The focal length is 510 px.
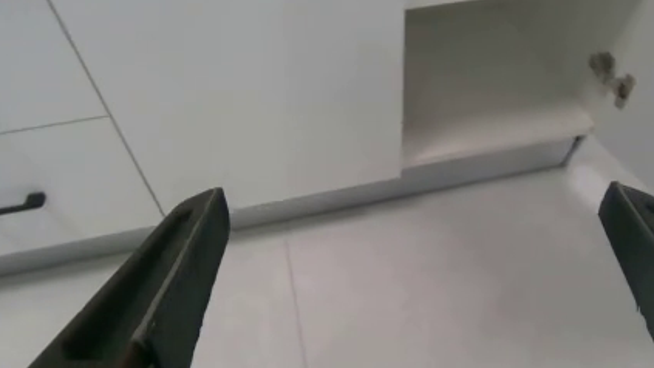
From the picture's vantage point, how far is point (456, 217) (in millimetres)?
952

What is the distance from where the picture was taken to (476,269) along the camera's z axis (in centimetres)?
86.9

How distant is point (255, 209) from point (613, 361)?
0.649 meters

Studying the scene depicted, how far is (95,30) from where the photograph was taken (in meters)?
0.633

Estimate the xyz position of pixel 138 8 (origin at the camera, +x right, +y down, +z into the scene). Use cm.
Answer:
(-21.1, -19.6, 62.3)

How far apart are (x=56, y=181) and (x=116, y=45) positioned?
0.250m

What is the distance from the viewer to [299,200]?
0.955 metres

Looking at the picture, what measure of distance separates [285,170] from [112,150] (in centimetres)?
24.8

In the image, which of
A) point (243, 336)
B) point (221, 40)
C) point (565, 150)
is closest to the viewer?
point (221, 40)

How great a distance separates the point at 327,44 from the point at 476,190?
45.9 cm

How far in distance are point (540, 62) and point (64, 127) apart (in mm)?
875

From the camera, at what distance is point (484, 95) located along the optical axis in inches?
39.28

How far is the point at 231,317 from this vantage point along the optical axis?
0.855 m

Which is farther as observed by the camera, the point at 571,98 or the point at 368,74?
the point at 571,98

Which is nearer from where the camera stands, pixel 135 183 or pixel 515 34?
pixel 135 183

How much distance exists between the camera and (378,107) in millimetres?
783

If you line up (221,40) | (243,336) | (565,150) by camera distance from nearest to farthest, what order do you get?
(221,40), (243,336), (565,150)

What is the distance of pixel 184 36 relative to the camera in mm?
655

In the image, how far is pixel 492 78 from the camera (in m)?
1.035

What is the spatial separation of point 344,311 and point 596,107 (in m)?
0.586

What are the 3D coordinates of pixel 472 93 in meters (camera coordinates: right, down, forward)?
(0.284, -0.176, 1.004)

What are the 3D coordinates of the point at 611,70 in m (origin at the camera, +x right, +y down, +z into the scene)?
(0.482, -0.194, 0.847)

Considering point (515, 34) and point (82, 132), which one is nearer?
point (82, 132)
